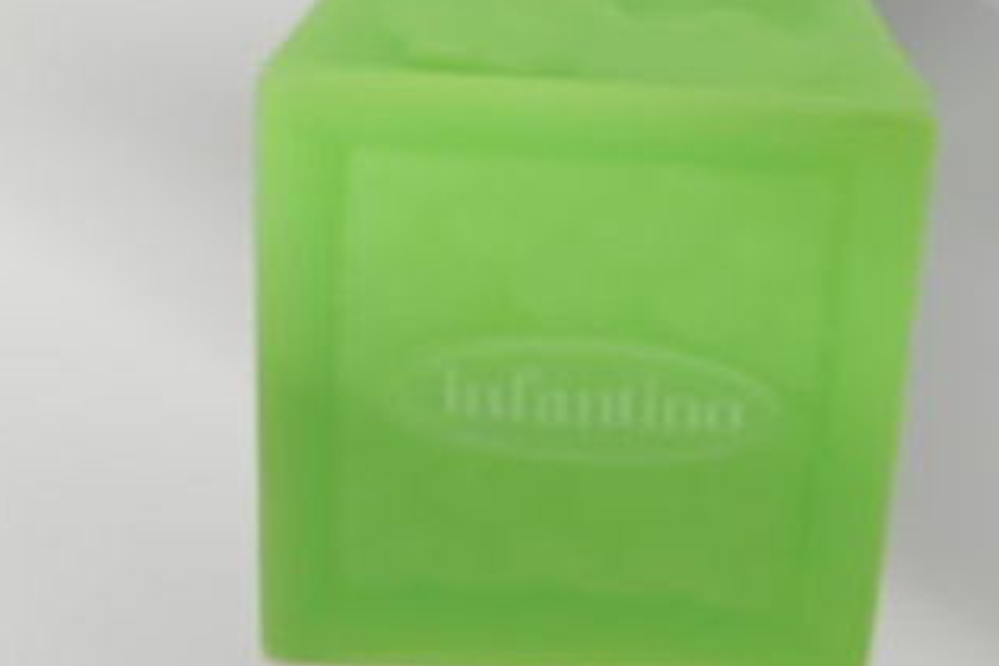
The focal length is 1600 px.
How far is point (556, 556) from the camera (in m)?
0.135
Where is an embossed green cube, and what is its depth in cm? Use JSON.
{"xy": [597, 201], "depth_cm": 12.7}
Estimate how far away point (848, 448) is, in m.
0.132
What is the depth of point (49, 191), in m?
0.240
